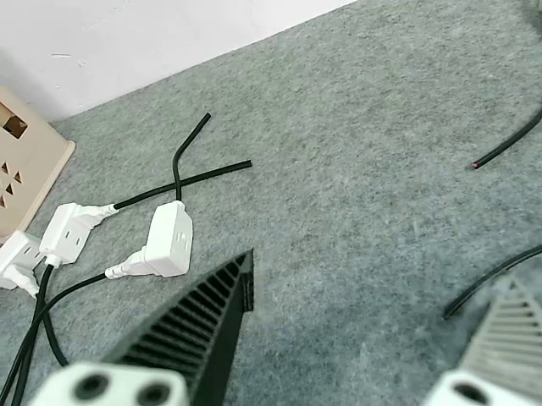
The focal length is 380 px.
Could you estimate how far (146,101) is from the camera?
1.490 feet

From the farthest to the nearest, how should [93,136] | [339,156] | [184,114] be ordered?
[93,136] > [184,114] > [339,156]

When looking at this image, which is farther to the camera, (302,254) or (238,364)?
(302,254)

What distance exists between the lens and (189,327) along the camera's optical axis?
0.094 meters

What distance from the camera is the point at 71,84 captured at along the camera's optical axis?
0.485 m

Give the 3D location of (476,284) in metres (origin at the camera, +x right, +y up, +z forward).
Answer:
(0.098, -0.039, 0.183)

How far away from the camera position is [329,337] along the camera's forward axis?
198 mm

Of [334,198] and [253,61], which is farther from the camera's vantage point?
[253,61]

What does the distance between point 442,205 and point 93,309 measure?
0.819ft

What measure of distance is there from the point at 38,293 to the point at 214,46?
0.311 m

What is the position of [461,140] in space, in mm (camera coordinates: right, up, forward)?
(118, 39, 237)

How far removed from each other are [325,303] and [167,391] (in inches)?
5.80

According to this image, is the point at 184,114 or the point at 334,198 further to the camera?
the point at 184,114

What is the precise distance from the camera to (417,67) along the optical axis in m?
0.293

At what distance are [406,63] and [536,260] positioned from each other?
0.184 meters

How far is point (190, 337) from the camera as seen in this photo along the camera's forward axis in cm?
9.2

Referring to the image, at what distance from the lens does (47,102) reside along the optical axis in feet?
1.669

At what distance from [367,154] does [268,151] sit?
0.272ft

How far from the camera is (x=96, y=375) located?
0.074 metres

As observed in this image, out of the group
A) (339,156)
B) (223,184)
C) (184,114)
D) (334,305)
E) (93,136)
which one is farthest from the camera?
(93,136)

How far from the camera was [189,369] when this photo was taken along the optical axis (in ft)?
0.274

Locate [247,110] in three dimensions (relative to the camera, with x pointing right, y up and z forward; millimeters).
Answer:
(-21, 86, 354)

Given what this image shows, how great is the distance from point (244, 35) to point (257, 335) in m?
0.339
